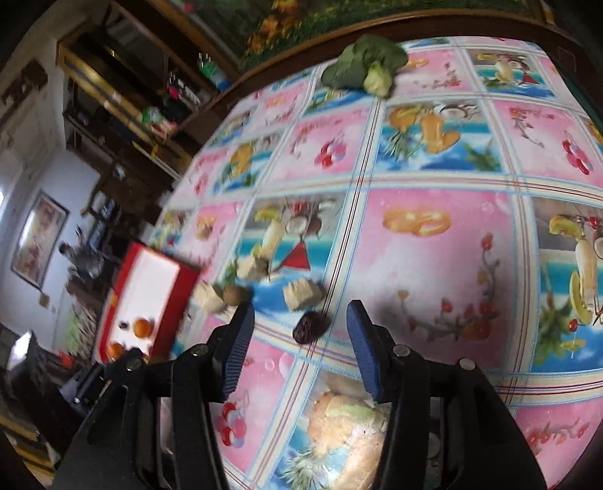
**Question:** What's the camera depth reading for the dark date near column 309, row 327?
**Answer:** 15.1 centimetres.

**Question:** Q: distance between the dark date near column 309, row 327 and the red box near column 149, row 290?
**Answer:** 31.9 centimetres.

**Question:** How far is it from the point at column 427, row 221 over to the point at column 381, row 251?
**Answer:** 4.3 centimetres.

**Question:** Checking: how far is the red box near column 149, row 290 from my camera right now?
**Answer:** 33.2 centimetres.

